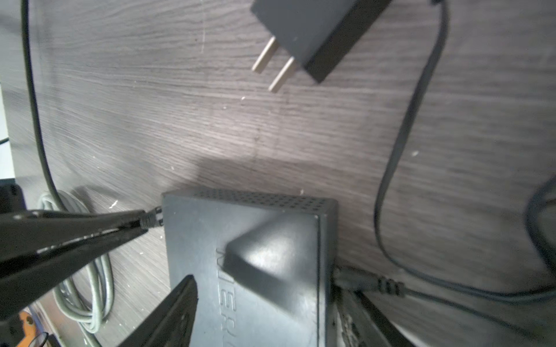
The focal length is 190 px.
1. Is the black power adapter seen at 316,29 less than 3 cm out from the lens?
no
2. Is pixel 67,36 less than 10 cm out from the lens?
no
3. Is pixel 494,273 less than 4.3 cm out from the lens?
no
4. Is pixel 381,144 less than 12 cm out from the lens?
yes
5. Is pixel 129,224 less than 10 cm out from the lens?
no
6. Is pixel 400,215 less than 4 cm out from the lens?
no
